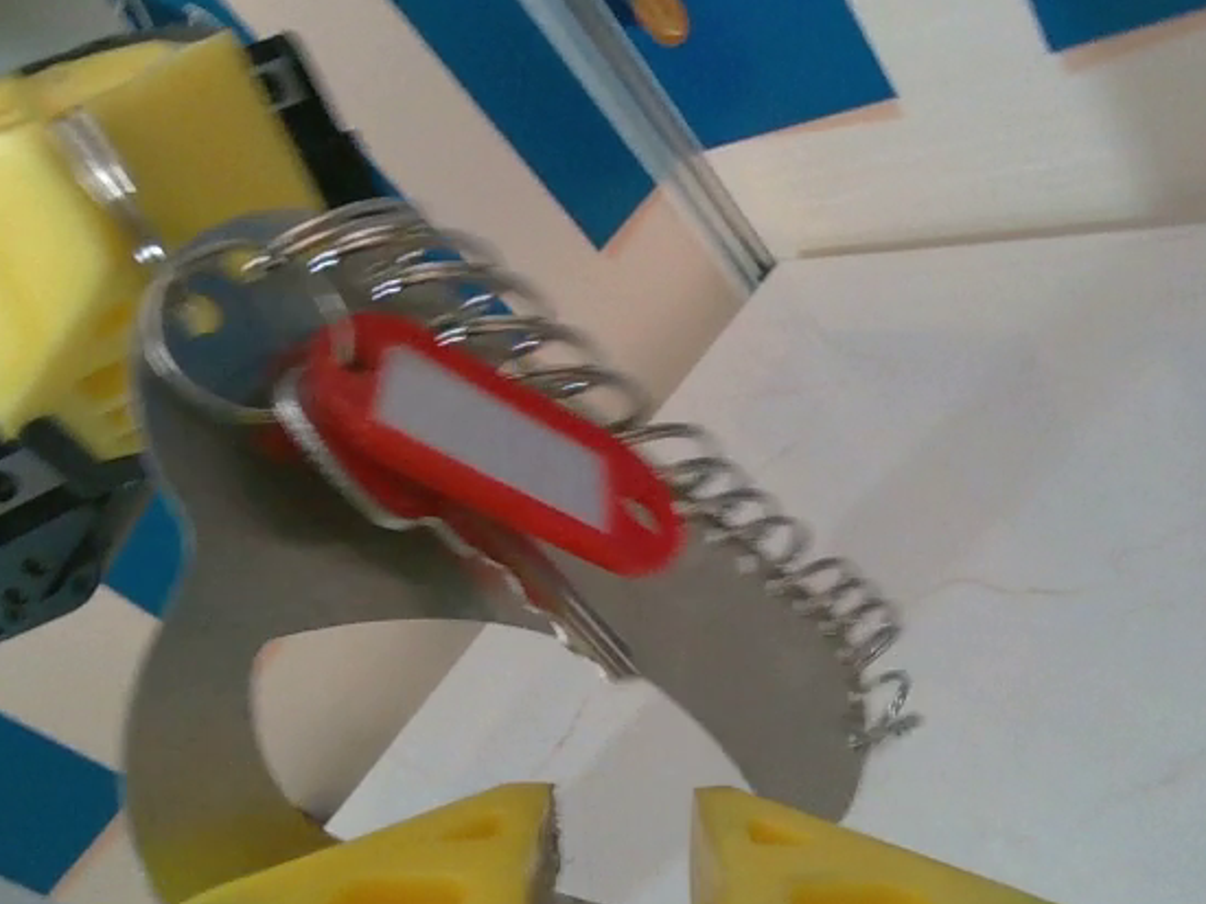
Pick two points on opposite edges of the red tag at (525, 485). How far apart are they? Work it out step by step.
Actual size ≈ 4.2 cm
Edge pixels: (306, 360), (663, 564)
Apparent size = √((663 - 306)² + (564 - 360)²) = 411 px
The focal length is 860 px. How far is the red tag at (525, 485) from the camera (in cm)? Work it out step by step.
Depth = focal length × actual size / apparent size = 860 × 4.2 / 411 = 8.8 cm
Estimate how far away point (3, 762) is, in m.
0.68
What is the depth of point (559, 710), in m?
0.65
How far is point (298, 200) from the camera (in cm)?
11.3
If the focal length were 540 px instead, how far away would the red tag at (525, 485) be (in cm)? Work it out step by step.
Depth = focal length × actual size / apparent size = 540 × 4.2 / 411 = 5.5 cm
